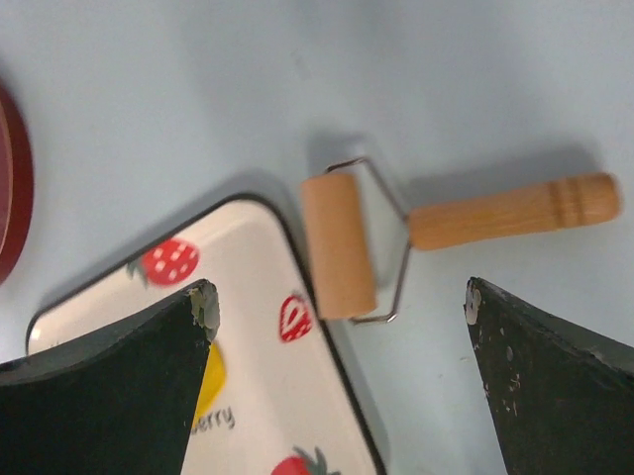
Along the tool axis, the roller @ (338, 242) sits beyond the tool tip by 3.6 inches.
